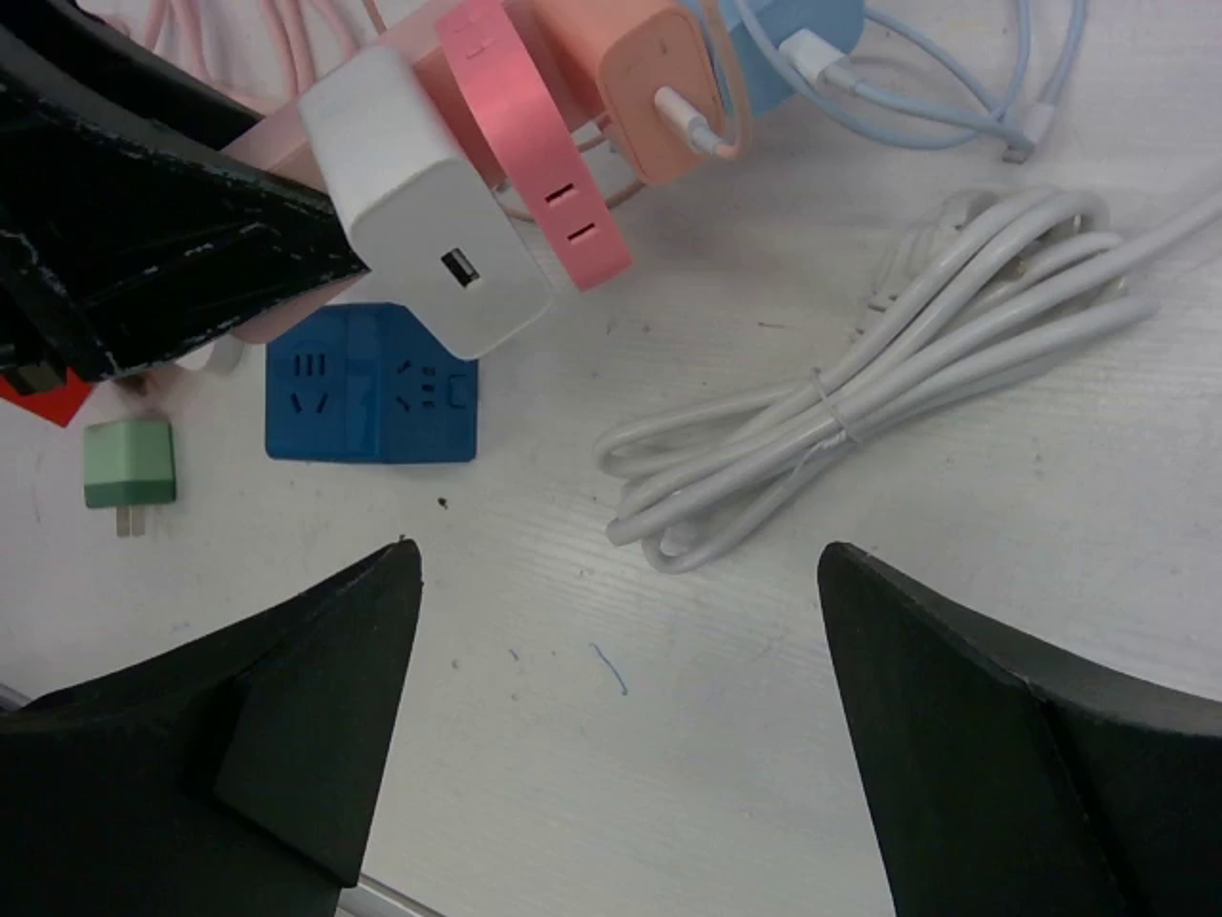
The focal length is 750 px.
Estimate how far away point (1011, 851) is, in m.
0.077
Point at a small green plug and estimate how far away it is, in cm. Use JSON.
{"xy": [128, 453], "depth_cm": 38.1}
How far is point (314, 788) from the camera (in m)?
0.100
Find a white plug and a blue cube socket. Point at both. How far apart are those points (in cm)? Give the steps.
White plug: at (430, 230), depth ≈ 16.4 cm
Blue cube socket: at (367, 390), depth ≈ 26.8 cm
Offset in the image plane ≈ 5.5 cm
Depth offset = 26.8 - 16.4 = 10.4 cm
Total distance = √(offset in the image plane² + depth offset²) = √(5.5² + 10.4²) = 11.8 cm
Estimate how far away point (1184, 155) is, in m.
0.214
